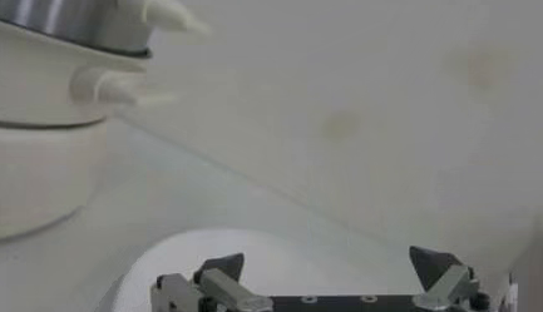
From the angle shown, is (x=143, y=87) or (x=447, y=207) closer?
(x=143, y=87)

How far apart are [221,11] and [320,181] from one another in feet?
0.95

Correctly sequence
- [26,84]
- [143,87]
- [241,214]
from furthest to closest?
[241,214] → [143,87] → [26,84]

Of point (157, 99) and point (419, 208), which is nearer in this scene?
point (157, 99)

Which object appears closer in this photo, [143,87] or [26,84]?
[26,84]

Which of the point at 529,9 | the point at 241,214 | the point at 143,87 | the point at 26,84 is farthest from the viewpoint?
the point at 529,9

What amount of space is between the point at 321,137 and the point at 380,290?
248 millimetres

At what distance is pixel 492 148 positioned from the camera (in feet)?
2.02

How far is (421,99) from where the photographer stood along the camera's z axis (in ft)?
2.00

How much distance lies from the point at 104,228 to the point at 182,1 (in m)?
0.37

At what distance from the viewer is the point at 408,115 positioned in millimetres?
615

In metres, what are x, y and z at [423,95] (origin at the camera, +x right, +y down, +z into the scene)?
(0.229, -0.091, 0.608)

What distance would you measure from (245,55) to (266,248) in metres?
0.31

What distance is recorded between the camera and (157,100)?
307 mm

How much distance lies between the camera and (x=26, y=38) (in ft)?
0.77

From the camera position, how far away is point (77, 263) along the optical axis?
0.31 m

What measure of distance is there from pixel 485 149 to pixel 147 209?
49.9 centimetres

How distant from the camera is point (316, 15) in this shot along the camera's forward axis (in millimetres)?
597

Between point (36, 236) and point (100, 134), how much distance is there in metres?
0.09

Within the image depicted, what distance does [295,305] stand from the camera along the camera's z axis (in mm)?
161

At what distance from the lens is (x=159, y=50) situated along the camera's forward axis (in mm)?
621

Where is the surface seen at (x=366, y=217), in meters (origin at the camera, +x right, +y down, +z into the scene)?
(0.153, 0.098, 0.652)

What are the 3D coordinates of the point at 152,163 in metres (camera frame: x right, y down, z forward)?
(-0.150, 0.010, 0.545)
